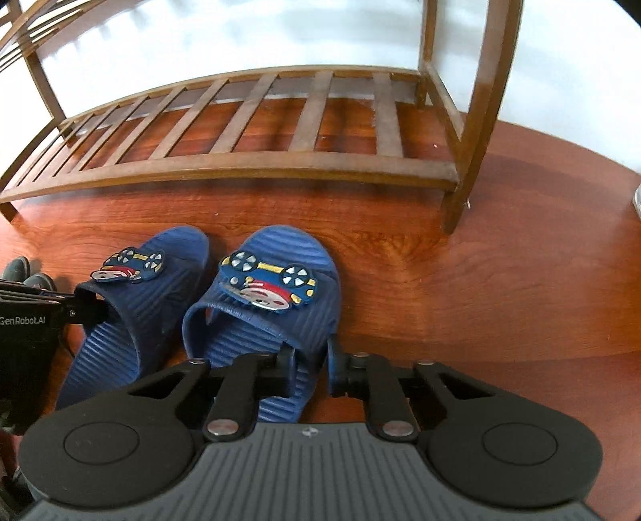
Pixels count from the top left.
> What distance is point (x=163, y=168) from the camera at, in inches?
9 in
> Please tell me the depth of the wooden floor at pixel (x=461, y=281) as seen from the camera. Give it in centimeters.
21 cm
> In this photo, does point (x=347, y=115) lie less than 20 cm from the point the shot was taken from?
no
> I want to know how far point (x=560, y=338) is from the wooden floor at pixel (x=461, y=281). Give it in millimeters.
102 mm
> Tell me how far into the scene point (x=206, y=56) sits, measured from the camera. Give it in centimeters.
33 cm
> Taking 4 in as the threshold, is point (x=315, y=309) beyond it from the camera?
yes
